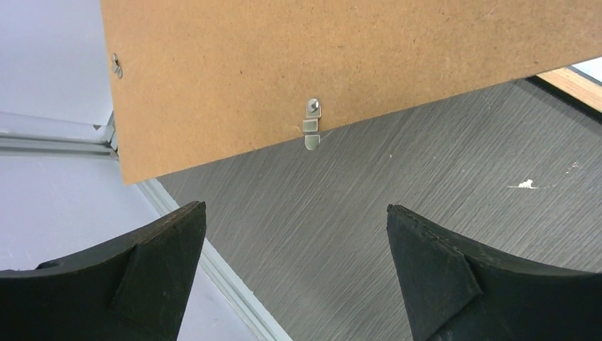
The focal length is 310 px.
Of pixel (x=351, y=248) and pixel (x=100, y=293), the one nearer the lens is pixel (x=100, y=293).
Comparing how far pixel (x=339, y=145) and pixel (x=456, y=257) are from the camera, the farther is pixel (x=339, y=145).
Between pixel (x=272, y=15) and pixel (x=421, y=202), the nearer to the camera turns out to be pixel (x=272, y=15).
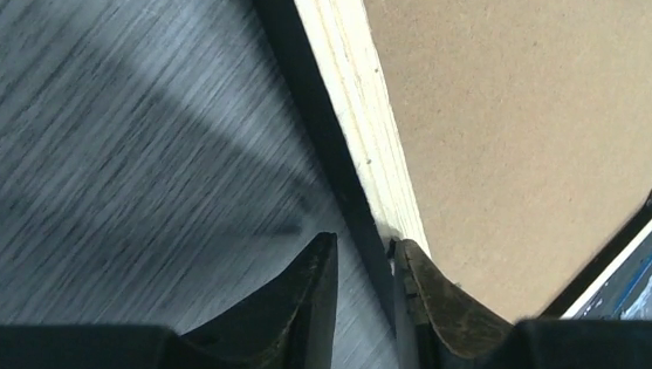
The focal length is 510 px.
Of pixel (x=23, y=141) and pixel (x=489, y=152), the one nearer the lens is pixel (x=23, y=141).
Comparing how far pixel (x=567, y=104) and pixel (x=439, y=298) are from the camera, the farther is pixel (x=567, y=104).
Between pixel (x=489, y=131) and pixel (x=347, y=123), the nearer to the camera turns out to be pixel (x=347, y=123).
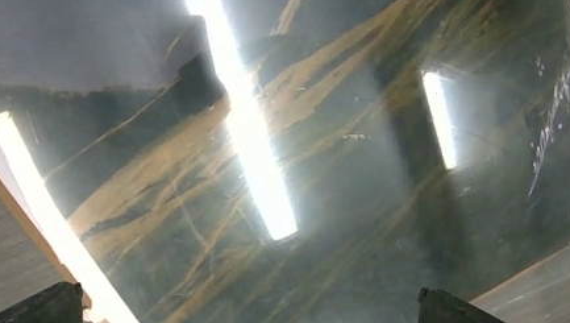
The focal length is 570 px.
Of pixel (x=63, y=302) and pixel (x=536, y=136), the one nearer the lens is pixel (x=63, y=302).
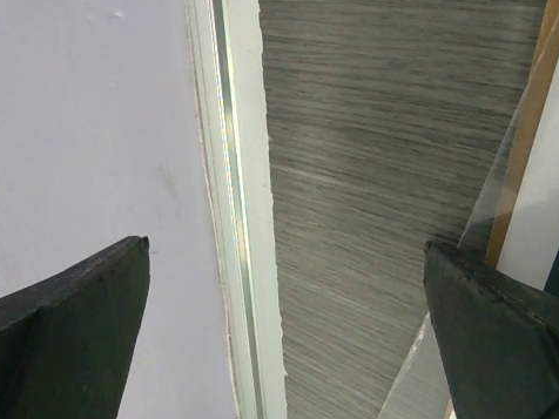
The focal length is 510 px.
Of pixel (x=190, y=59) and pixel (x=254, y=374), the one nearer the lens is pixel (x=190, y=59).
